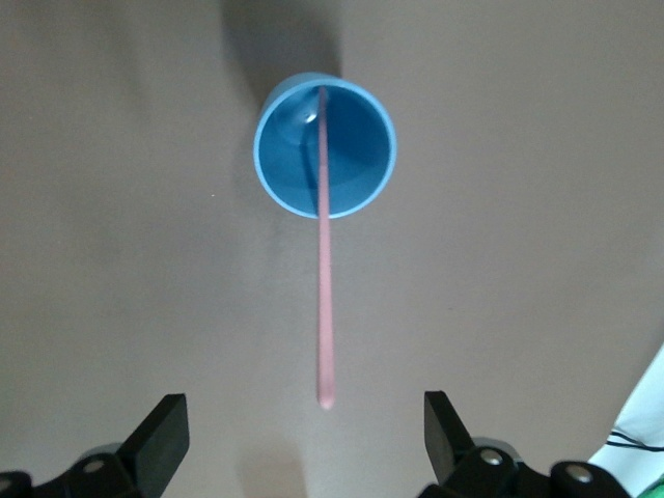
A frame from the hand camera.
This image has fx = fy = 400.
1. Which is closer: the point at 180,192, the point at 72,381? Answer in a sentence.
Between the point at 180,192 and the point at 72,381, the one that comes first in depth is the point at 180,192.
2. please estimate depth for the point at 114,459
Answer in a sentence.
The point at 114,459 sits 10.7 centimeters from the camera.
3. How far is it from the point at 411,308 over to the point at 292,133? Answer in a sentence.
The Euclidean distance from the point at 411,308 to the point at 292,133 measures 22.1 centimeters.
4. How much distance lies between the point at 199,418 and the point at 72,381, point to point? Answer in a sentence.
The actual distance between the point at 199,418 and the point at 72,381 is close to 13.7 centimeters.
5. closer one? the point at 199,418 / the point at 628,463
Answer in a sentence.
In the depth comparison of the point at 199,418 and the point at 628,463, the closer one is the point at 199,418.
